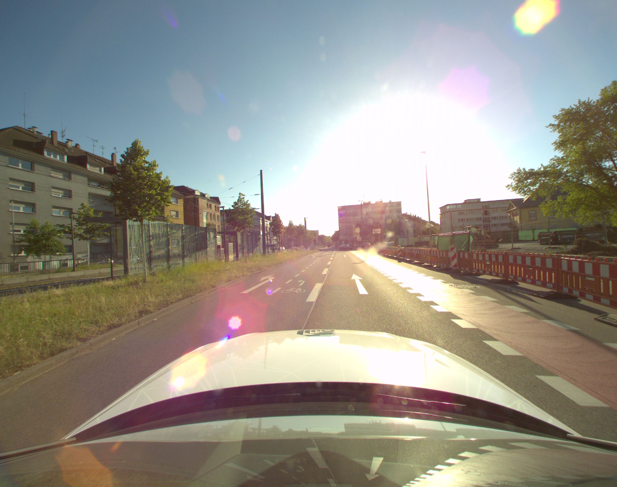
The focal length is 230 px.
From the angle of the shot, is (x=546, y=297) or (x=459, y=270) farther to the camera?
(x=459, y=270)

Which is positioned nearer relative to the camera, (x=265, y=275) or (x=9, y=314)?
(x=9, y=314)

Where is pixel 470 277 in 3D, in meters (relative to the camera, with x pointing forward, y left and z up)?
(9.71, -6.61, -1.46)

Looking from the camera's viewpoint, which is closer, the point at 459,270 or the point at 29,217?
the point at 459,270

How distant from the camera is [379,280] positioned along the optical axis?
372 inches

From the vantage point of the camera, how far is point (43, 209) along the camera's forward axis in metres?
31.7

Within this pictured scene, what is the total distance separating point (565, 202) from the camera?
101 feet

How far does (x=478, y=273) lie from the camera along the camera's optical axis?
10.5 metres

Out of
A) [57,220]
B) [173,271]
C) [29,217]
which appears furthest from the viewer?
[57,220]

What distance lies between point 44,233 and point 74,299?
34.5 meters

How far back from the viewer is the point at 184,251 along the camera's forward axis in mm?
13585

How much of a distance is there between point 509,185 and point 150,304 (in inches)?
1769

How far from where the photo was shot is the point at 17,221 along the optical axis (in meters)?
29.1

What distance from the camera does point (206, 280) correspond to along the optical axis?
10.0 meters

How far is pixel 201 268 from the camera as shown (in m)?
12.4

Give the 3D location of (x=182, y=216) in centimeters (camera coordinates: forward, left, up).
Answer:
(5615, 3177, 614)

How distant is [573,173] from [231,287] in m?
46.0

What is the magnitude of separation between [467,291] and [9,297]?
13.5m

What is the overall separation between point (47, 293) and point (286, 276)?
810 centimetres

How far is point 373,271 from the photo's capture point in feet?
41.5

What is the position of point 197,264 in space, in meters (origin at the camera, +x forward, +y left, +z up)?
(13.18, 6.59, -1.25)

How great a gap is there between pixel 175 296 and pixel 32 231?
41.0 meters

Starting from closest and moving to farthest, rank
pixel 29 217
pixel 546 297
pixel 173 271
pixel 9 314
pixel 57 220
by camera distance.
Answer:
pixel 9 314 < pixel 546 297 < pixel 173 271 < pixel 29 217 < pixel 57 220
